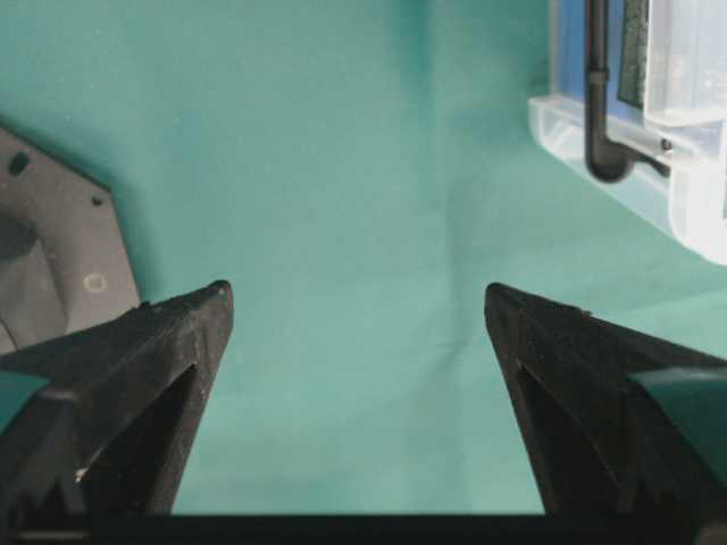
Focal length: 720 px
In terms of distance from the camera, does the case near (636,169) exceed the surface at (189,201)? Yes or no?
No
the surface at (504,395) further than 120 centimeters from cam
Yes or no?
No
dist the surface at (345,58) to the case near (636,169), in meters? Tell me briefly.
The case near (636,169) lies at a distance from the surface at (345,58) of about 0.162 meters.
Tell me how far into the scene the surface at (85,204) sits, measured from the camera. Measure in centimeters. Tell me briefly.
The surface at (85,204) is at a depth of 37.4 centimeters.
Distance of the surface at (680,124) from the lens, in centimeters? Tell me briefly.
The surface at (680,124) appears at a camera distance of 25.2 centimeters.
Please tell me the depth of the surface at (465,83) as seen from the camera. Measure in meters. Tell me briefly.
In camera coordinates, the surface at (465,83) has a depth of 0.402 meters.
